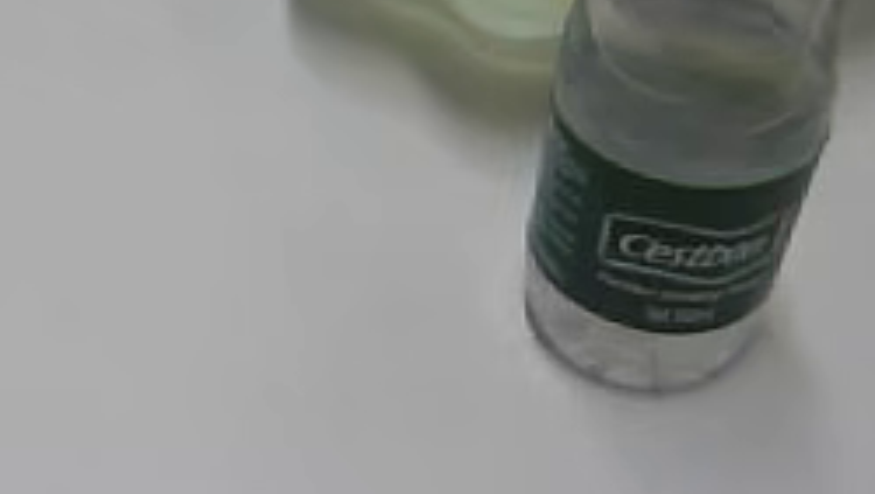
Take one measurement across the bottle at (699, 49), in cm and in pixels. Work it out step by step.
Real size ≈ 5.7 cm
Endpoints: (567, 26), (833, 74)
Apparent size = √((833 - 567)² + (74 - 26)²) = 270 px
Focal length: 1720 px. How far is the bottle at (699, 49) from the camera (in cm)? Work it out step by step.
Depth = focal length · real size / apparent size = 1720 · 5.7 / 270 = 36.3 cm
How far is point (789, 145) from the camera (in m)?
0.382
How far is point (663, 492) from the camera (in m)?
0.419
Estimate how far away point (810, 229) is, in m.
0.479
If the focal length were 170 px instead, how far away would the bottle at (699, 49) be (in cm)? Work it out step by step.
Depth = focal length · real size / apparent size = 170 · 5.7 / 270 = 3.6 cm
